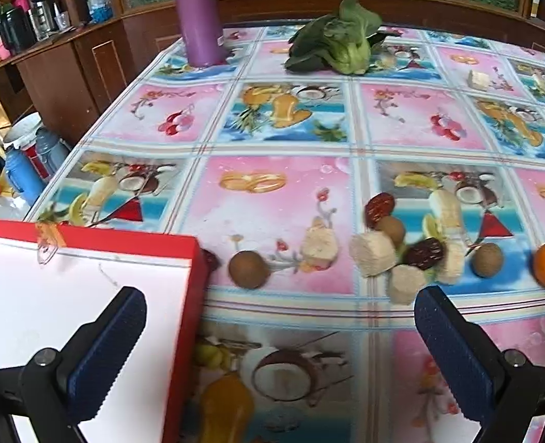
Operator: Estimate the distance from the camera to the spot at pixel 125,13.
Robot: 102.2 centimeters.
Operator: Does the spot at pixel 522,29 lie farther from the camera than the spot at pixel 474,110? Return a boolean.
Robot: True
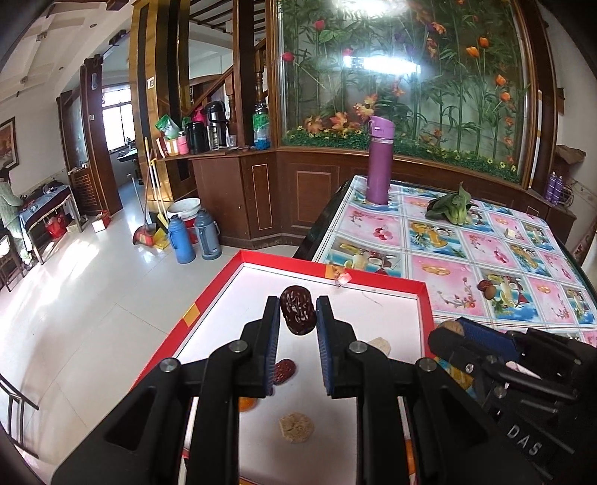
Operator: Estimate the distance from the camera to the spot at pixel 316,162.
Robot: 135.3 centimeters.
Operator: Does the spot at pixel 466,280 lie farther from the camera than the spot at pixel 424,172? Return a boolean.
Robot: False
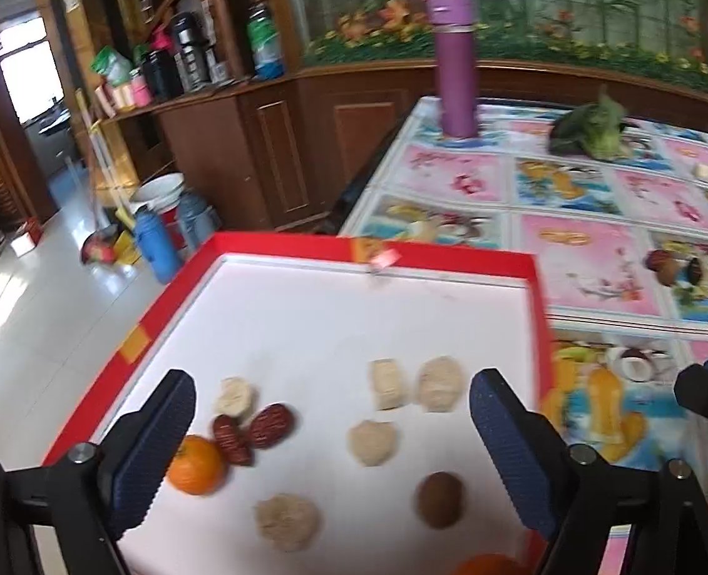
Operator: Estimate the distance from the camera to the spot at pixel 349,528.
Robot: 15.5 centimeters.
Operator: Does the spot at pixel 181,237 lie farther from the camera than the spot at pixel 230,28? Return a boolean.
Robot: True
